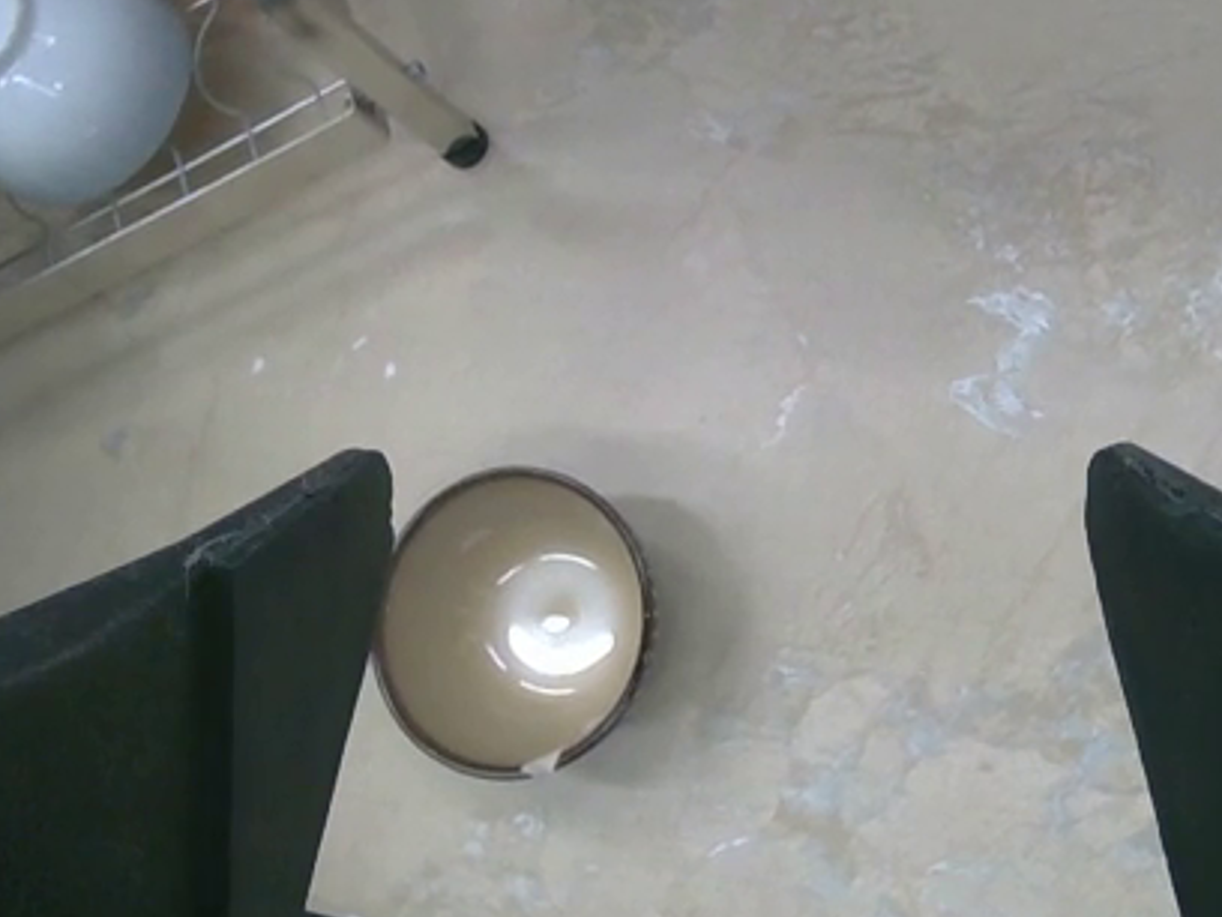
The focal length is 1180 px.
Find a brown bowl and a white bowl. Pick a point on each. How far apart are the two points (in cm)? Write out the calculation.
Brown bowl: at (516, 621), depth ≈ 49.3 cm
White bowl: at (55, 58), depth ≈ 49.7 cm
Gap across the image ≈ 31.0 cm
Depth gap = 49.7 − 49.3 = 0.4 cm
Total distance = √(gap across the image² + depth gap²) = √(31.0² + 0.4²) = 31.0 cm
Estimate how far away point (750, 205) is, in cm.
51.2
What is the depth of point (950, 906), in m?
0.424
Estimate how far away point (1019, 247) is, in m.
0.478
